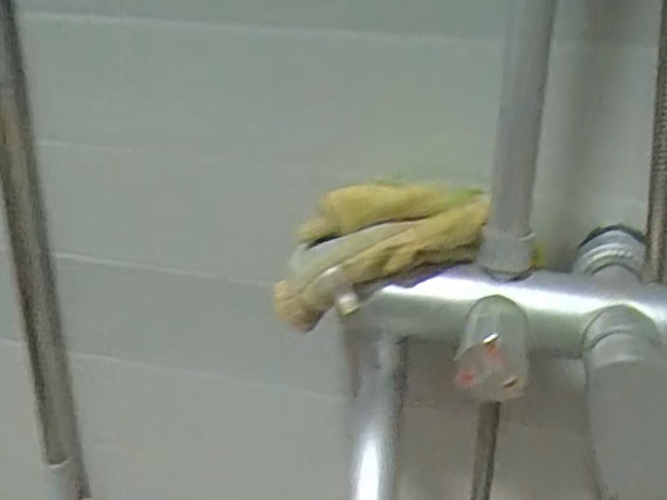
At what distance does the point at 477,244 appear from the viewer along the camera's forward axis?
0.429m

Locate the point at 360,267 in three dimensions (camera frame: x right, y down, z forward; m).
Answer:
(0.017, 0.011, 0.423)

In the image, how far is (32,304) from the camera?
0.663 meters

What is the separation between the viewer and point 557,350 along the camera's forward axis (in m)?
0.402

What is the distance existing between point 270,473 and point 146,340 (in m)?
0.169

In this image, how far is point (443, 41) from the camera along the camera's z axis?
1.404 ft

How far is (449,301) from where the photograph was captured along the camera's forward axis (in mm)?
430

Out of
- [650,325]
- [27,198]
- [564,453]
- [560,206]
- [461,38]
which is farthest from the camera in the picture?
[27,198]

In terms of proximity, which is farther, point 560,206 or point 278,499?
point 278,499

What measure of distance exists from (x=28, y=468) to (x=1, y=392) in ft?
0.298

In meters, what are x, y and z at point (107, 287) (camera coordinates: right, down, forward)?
(-0.204, 0.034, 0.646)

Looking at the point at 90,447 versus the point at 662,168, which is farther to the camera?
the point at 90,447

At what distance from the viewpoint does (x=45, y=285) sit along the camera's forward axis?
658 mm

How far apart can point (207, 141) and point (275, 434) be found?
0.272 metres

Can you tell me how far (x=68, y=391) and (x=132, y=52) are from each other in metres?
0.362

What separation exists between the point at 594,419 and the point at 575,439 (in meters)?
0.023

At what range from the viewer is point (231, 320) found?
62.2 cm

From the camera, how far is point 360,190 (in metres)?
0.423

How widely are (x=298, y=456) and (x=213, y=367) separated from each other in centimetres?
11.2

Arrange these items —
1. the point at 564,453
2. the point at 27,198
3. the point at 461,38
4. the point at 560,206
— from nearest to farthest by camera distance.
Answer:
the point at 461,38 < the point at 560,206 < the point at 564,453 < the point at 27,198

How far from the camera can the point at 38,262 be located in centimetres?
65.1

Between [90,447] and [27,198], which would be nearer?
[27,198]

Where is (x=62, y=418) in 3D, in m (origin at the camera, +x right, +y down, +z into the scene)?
(-0.266, 0.165, 0.704)
